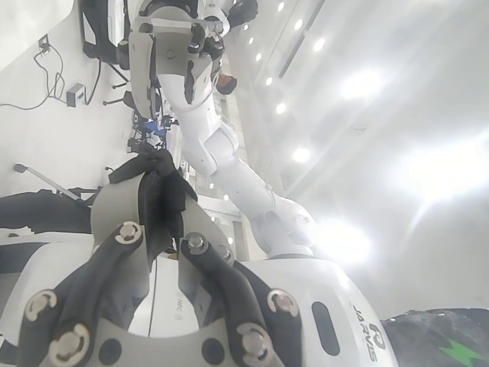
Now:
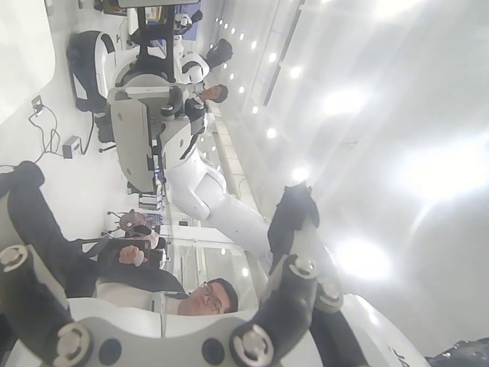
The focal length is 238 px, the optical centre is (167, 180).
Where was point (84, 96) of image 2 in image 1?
[93, 41]
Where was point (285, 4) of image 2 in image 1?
out of view
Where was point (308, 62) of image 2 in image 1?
[335, 35]
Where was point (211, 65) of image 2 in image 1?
[232, 23]
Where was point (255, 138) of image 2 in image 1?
[264, 112]
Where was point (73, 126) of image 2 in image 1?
[79, 73]
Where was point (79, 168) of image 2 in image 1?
[81, 118]
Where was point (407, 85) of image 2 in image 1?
[430, 75]
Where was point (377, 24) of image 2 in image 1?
[417, 2]
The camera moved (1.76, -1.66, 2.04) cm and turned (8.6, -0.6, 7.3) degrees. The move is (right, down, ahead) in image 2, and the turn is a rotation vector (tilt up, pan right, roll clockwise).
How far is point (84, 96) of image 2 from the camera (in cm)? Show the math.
Same point in image 1: (93, 41)
Lens distortion: small
Without the rotation = (93, 41) rotated by (-8.6, 0.6, -7.3) degrees = (87, 95)
Disparity in x = 87 - 84 = 3 px, too small to triangulate
Depth by eye ≈ 220.0 cm
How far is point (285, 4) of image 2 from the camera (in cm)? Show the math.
Same point in image 1: out of view, so can't triangulate
Depth by eye ≈ 534.0 cm
